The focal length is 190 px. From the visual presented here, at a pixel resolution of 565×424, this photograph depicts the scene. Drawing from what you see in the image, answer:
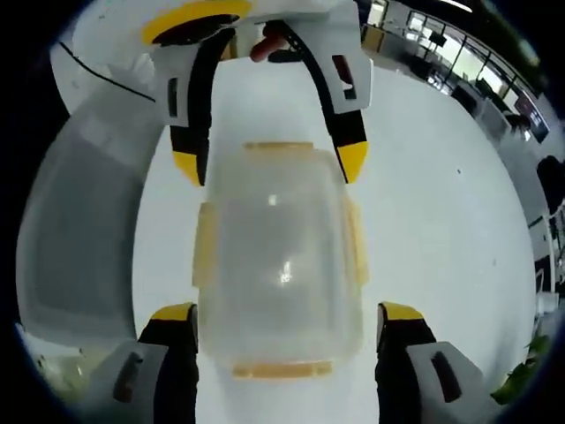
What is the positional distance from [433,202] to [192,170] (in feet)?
1.05

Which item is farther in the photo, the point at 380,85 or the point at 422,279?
the point at 380,85

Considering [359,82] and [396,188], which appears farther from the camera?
[396,188]

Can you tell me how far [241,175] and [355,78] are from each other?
0.603 ft

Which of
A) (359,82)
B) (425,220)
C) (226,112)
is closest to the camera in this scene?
(359,82)

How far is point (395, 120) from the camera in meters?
0.30

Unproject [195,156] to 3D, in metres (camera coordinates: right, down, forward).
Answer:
(-0.059, -0.040, 0.108)

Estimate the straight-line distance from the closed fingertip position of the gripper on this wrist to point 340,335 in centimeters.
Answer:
8.6

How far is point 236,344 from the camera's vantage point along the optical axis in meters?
0.15

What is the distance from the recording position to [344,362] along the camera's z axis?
0.15m

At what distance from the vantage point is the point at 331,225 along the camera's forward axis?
0.20m

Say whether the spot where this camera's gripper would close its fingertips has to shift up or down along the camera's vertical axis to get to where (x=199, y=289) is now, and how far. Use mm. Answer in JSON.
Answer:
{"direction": "down", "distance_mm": 21}

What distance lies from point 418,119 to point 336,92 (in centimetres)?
42.7

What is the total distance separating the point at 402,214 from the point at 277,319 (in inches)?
7.93

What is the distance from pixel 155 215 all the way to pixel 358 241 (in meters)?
0.26

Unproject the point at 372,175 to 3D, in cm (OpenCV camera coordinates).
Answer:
(12.2, -5.9, 23.8)

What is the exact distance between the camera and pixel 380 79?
1.315 feet

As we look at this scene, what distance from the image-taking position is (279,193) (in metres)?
0.22

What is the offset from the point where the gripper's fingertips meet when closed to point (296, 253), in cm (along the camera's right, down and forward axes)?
(-0.1, -1.9, 6.0)

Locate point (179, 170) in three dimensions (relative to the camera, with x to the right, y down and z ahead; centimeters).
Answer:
(-15.2, -6.7, 23.1)

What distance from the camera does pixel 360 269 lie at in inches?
7.40

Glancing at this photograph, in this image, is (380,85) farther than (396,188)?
Yes

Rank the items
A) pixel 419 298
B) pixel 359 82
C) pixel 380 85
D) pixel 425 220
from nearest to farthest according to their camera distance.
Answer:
pixel 359 82 < pixel 419 298 < pixel 425 220 < pixel 380 85

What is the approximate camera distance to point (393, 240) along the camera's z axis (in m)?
0.20

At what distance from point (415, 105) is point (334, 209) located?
453mm

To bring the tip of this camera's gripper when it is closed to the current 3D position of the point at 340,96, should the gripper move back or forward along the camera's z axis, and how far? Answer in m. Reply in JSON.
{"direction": "back", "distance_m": 0.051}

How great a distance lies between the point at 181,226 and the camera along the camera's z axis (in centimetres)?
20.0
